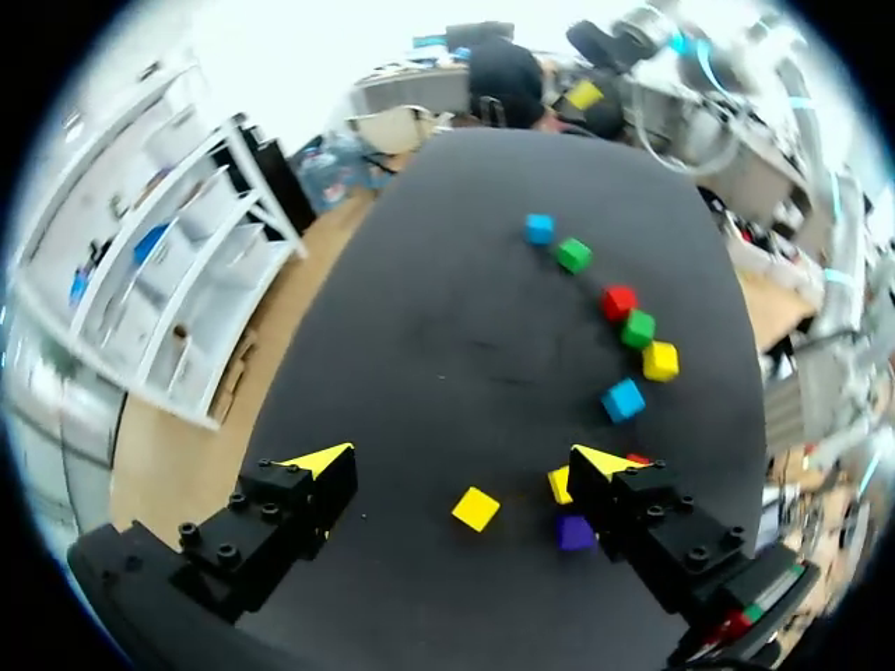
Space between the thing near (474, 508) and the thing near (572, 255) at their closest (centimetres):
28 centimetres
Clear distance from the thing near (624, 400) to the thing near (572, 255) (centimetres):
16 centimetres
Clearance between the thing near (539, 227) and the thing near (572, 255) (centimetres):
3 centimetres
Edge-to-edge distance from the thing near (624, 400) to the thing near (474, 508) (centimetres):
14 centimetres
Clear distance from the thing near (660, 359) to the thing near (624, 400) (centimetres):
3 centimetres
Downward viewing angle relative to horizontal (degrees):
59°
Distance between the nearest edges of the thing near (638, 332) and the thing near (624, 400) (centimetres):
5 centimetres
